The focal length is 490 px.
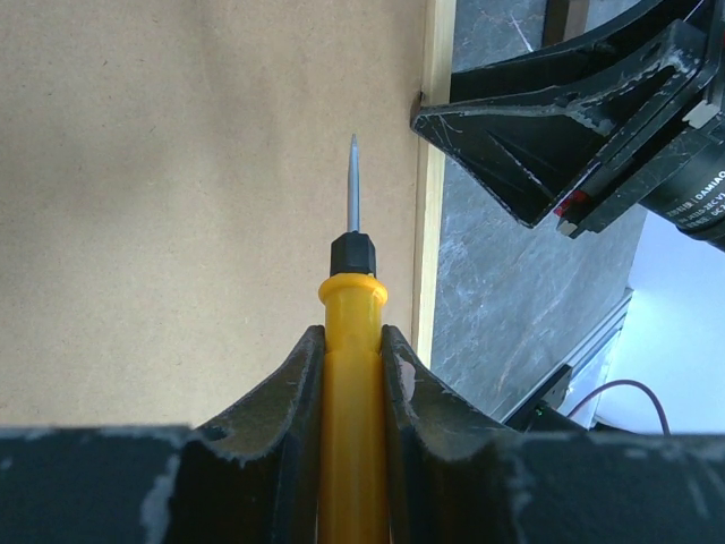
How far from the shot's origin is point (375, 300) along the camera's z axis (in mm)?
134

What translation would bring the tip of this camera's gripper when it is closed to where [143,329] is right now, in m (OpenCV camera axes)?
(-0.083, 0.003, 0.041)

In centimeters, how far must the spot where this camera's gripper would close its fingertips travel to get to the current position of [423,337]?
20.4

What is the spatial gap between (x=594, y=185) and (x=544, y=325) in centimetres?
35.0

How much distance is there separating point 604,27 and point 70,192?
8.79 inches

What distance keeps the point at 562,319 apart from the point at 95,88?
21.18 inches

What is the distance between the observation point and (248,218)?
205 millimetres

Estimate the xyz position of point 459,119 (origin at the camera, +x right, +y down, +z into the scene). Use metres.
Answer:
(0.045, -0.071, 0.230)

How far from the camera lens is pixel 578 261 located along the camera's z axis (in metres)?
0.534

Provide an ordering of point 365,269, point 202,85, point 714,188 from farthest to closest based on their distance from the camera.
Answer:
1. point 714,188
2. point 202,85
3. point 365,269

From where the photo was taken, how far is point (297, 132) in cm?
20.7

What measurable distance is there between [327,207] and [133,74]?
0.103m

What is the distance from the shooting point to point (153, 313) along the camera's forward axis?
19.0cm

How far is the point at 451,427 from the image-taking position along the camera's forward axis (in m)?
0.075

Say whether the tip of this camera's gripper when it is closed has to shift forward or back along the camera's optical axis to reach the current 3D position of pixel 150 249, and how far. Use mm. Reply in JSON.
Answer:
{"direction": "forward", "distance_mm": 31}

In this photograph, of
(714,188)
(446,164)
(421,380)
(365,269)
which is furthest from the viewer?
(446,164)

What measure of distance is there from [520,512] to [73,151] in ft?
0.542

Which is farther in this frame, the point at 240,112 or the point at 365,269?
the point at 240,112

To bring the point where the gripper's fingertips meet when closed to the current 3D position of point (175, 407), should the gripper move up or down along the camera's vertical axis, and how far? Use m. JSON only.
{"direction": "down", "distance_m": 0.041}

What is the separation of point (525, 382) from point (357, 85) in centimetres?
44.8

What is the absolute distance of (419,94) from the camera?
252 mm

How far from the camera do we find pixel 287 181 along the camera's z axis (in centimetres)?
21.2

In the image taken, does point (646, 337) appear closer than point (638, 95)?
No

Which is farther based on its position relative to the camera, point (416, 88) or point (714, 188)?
point (416, 88)

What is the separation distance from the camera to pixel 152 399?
205mm

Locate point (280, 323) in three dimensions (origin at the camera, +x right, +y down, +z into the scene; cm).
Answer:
(-4.1, 2.5, 24.1)

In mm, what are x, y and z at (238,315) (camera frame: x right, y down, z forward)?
(-56, 20, 221)
